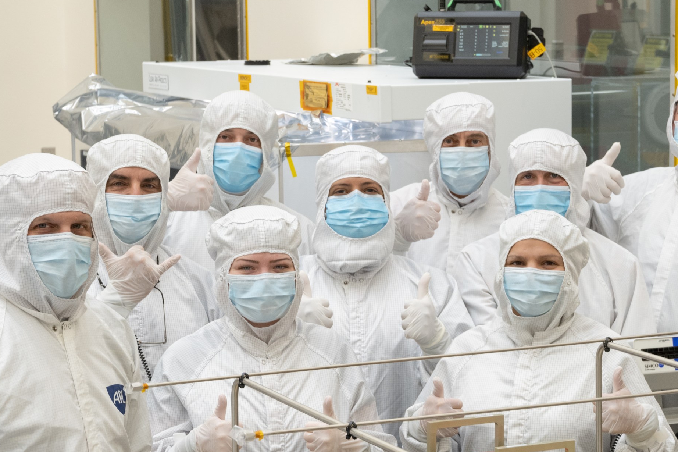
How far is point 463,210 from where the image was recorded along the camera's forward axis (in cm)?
347

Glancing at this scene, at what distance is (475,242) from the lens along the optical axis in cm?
334

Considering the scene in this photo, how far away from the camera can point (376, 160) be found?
3184mm

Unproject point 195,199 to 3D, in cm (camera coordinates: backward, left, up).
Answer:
(-355, 36, 7)

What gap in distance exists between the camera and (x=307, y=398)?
271cm

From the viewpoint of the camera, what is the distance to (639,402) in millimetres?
2550

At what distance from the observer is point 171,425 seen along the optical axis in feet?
9.00

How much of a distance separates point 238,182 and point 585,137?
1176 millimetres

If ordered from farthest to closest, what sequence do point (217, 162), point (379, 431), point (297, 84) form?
point (297, 84)
point (217, 162)
point (379, 431)

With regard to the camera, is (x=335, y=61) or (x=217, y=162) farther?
(x=335, y=61)

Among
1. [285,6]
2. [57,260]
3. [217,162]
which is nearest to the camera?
[57,260]

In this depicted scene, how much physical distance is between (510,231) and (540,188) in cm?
63

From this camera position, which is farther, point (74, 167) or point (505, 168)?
point (505, 168)

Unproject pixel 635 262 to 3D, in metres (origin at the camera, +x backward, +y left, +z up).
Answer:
(-3.22, -0.70, -0.09)

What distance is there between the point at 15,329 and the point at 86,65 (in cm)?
496

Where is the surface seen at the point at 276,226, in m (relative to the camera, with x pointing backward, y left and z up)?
(-2.73, 0.12, 0.00)

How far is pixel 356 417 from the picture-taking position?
2.74 m

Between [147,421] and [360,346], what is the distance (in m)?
0.77

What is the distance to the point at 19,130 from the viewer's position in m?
7.05

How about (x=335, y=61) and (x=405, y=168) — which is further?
(x=335, y=61)

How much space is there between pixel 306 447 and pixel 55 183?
75 centimetres

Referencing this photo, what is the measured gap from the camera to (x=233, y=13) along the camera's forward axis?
6.06 meters

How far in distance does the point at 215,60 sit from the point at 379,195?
317cm
